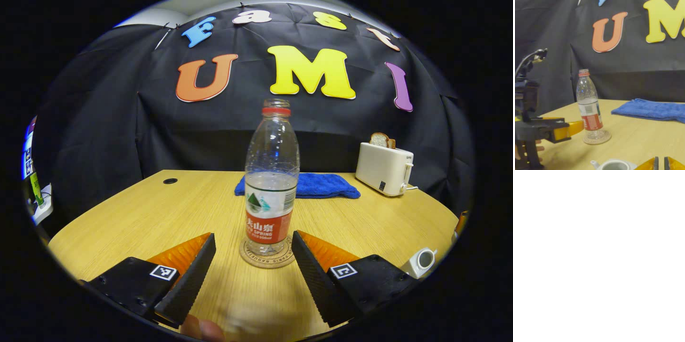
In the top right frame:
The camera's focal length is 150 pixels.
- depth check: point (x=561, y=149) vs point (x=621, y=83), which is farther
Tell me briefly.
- Point (x=621, y=83), I'd say.
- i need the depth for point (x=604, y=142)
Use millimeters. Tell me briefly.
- Estimated at 398 millimeters.
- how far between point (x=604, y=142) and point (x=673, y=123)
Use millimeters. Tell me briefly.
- About 250 millimeters, straight-line.
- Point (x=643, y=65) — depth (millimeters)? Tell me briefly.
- About 841 millimeters.
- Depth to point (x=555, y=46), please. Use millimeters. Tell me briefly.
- Roughly 1450 millimeters from the viewpoint.
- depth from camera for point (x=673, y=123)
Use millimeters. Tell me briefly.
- Its depth is about 439 millimeters.
